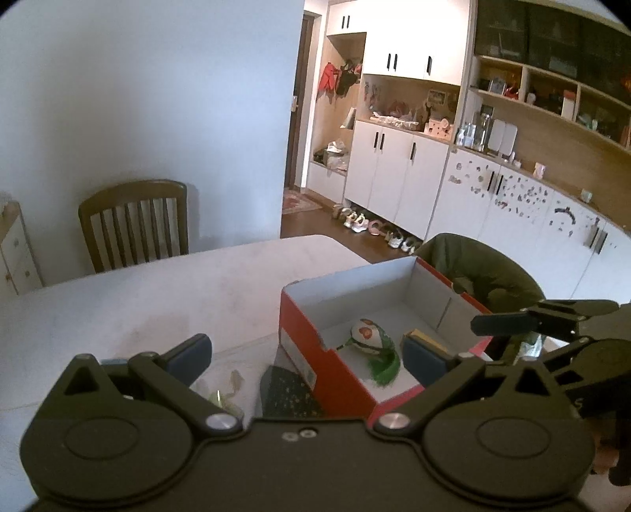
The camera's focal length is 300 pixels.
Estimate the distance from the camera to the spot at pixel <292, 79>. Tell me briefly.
117.2 cm, roughly.
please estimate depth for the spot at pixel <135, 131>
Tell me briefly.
About 90.7 cm.
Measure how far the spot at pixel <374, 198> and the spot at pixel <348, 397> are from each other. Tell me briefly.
Straight line: 237.9 cm.
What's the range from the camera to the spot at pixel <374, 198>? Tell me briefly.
That's 249.2 cm.
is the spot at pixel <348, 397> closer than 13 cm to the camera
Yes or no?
no
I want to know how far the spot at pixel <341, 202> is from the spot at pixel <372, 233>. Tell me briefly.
Close to 48.7 cm.
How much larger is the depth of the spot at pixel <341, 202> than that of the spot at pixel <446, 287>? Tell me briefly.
Around 234.4 cm deeper.
